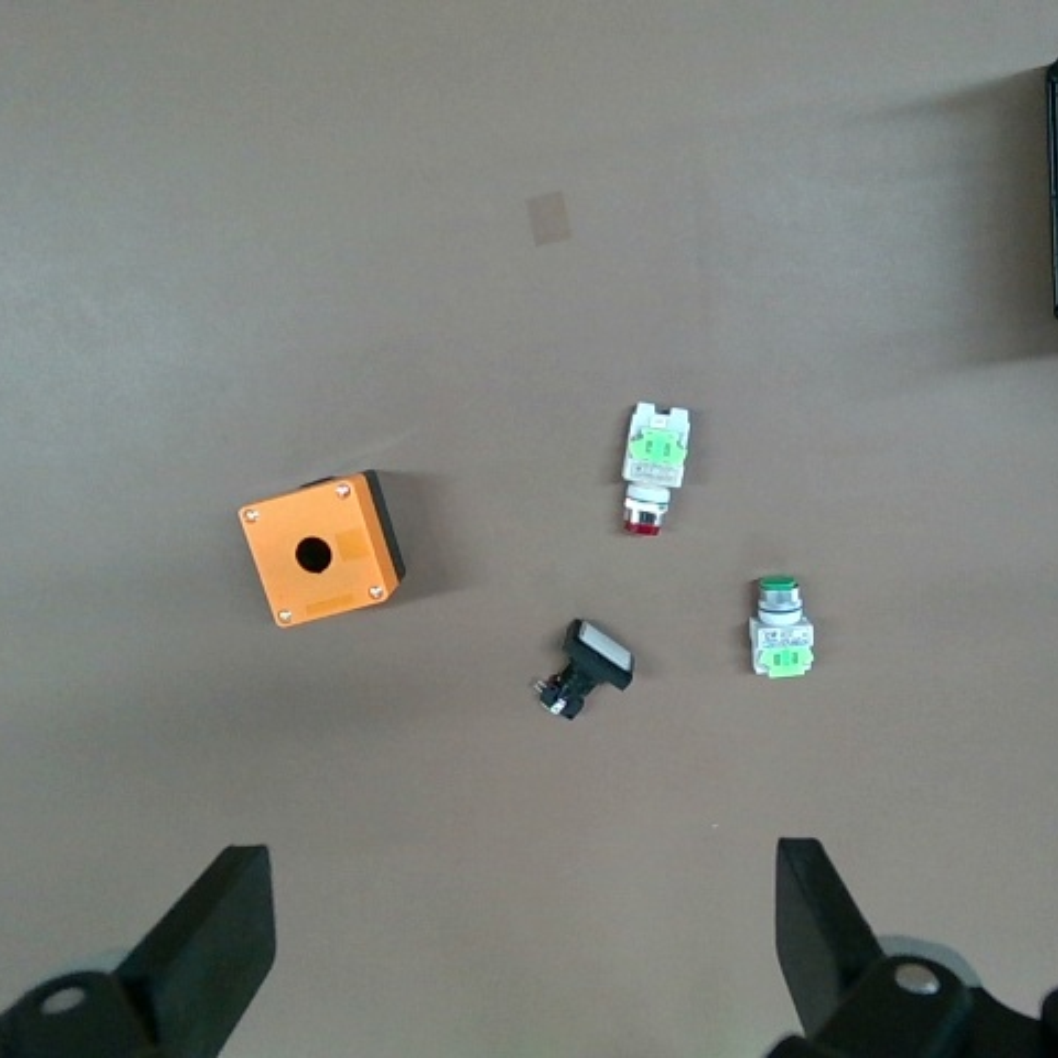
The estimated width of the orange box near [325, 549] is 8.3 centimeters.
